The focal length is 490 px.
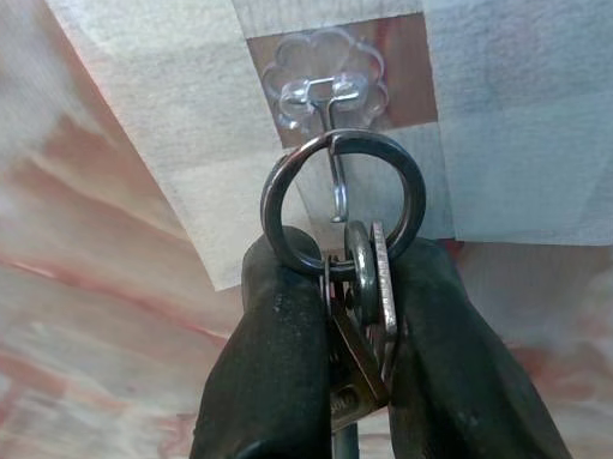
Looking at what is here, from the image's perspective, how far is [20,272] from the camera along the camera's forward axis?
0.492ft

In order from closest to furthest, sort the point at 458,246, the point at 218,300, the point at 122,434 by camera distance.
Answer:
the point at 458,246 < the point at 218,300 < the point at 122,434

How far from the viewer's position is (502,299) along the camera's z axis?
0.119 m

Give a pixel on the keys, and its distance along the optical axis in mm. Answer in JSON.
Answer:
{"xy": [361, 319], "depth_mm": 85}

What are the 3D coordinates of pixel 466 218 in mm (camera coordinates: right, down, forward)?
(32, -2, 98)

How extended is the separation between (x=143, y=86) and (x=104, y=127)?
0.050ft

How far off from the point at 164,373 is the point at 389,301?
0.460 ft

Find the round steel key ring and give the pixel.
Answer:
(341, 199)

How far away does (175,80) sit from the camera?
0.284 feet

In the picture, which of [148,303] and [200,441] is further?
[148,303]

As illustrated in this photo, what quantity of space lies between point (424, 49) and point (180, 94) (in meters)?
0.043

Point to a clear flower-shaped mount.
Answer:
[323,79]

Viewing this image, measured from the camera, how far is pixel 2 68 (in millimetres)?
91

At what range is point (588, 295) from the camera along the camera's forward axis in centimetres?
11.3

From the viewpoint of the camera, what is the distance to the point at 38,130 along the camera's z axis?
0.102m

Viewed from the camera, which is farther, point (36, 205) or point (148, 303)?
point (148, 303)

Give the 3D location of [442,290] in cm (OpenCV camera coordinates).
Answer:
(2.3, 1.0, 8.3)

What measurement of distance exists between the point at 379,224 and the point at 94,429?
258 millimetres

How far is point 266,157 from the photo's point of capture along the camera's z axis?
0.095 metres

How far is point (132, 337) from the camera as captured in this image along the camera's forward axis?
172 mm
